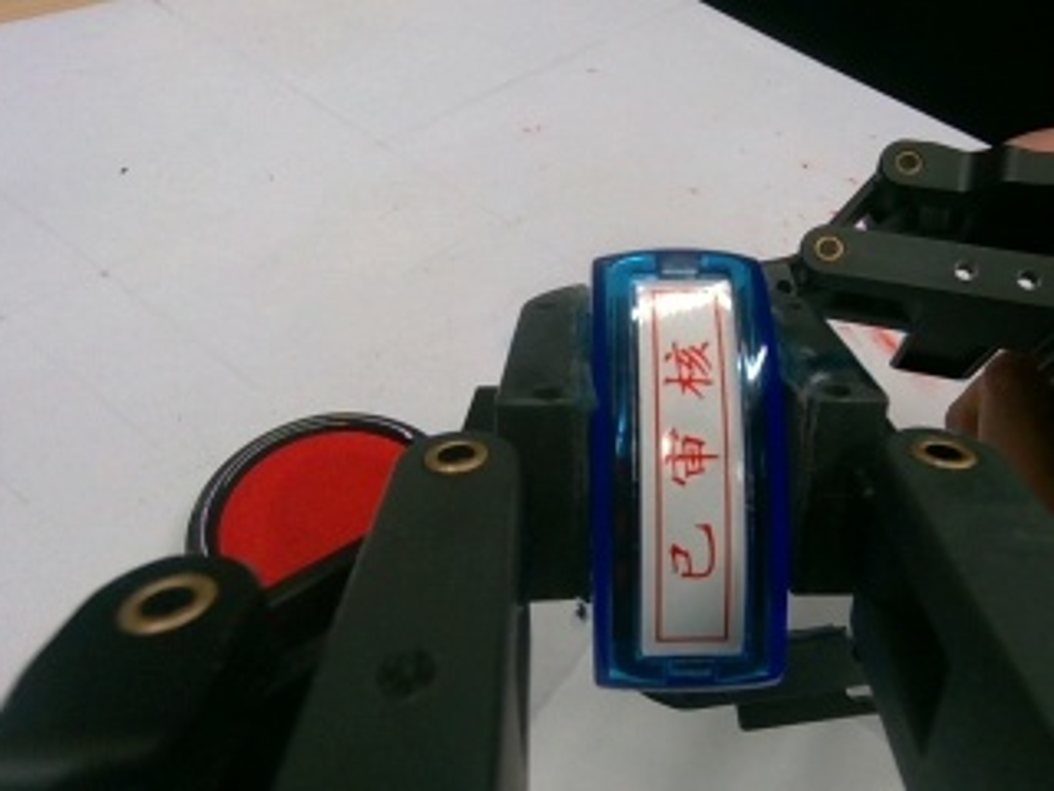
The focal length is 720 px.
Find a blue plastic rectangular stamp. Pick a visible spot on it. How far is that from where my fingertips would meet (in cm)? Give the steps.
Where the fingertips would meet: at (658, 365), depth ≈ 10.8 cm
Blue plastic rectangular stamp: at (690, 519), depth ≈ 8.7 cm
Forward = object depth − fingertip depth = 8.7 − 10.8 = -2.1 cm
Right of the fingertips ≈ 0.3 cm
Down from the fingertips ≈ 1.9 cm
Total distance = √(forward² + right² + down²) = √((-2.1)² + 0.3² + 1.9²) = 2.8 cm
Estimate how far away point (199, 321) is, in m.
0.227
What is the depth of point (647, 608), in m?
0.087
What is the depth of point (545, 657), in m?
0.185
